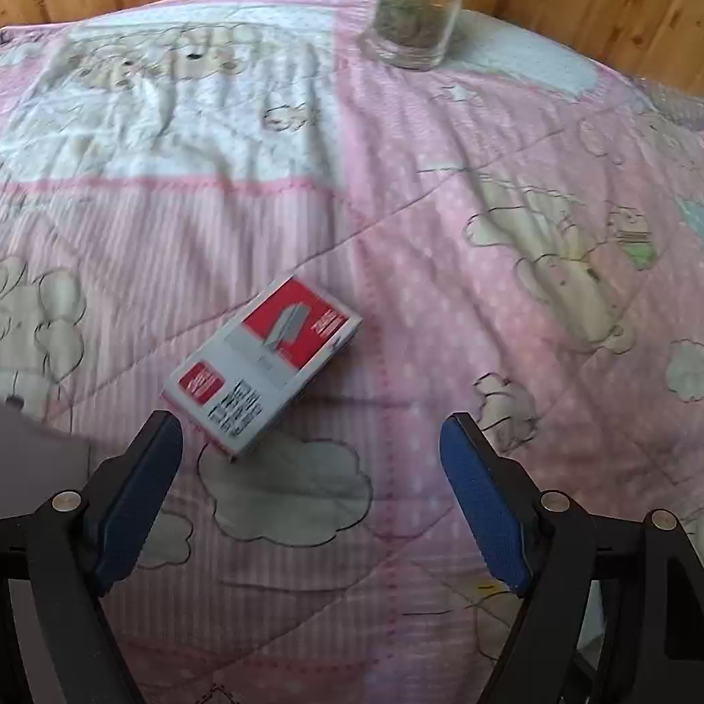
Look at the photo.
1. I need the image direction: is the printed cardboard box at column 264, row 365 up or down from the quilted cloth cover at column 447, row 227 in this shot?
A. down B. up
A. down
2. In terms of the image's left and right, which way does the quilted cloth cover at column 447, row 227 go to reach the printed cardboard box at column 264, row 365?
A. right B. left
B. left
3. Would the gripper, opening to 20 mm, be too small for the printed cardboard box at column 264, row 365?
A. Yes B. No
A. Yes
